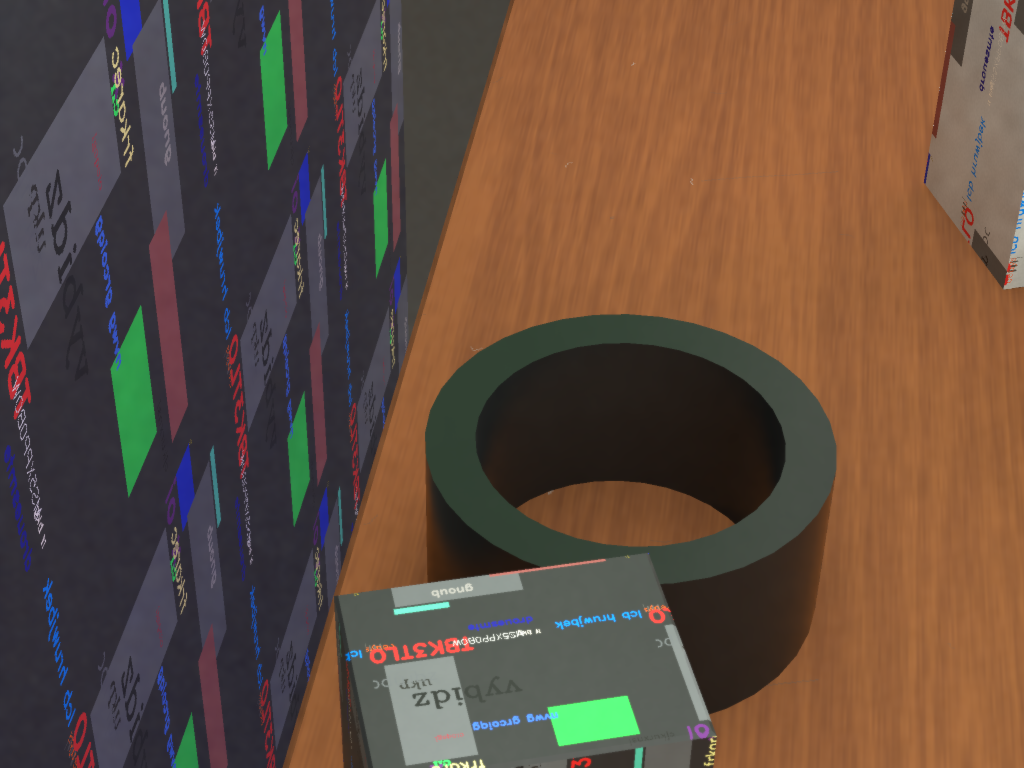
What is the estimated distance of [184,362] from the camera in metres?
1.174

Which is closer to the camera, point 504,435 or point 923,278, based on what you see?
point 504,435

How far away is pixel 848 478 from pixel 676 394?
60mm

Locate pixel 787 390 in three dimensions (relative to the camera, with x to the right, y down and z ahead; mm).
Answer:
(69, 2, 521)

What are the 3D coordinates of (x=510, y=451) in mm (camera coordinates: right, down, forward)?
(0, 18, 540)

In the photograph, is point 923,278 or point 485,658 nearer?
point 485,658

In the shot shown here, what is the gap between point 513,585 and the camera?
1.388 ft

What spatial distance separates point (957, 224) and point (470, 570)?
0.247 meters

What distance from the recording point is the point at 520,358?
0.529 meters

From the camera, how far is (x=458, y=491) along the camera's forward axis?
0.490m

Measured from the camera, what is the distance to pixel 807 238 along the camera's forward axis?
65.5 centimetres

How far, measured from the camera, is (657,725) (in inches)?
15.53

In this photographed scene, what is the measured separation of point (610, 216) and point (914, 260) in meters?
0.097

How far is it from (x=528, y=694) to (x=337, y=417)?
127.0 centimetres

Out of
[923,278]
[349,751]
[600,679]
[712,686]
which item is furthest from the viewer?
[923,278]

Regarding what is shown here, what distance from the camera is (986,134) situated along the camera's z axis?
2.065 ft

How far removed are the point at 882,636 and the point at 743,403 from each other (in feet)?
0.224

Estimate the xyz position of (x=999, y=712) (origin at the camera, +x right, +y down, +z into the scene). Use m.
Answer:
(0.119, 0.080, 0.502)

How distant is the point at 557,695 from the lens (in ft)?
1.312

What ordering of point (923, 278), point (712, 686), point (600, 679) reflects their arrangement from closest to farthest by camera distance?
point (600, 679) < point (712, 686) < point (923, 278)

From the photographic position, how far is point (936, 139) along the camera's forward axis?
0.665 m

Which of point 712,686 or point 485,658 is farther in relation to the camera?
point 712,686

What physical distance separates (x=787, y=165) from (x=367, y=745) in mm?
351
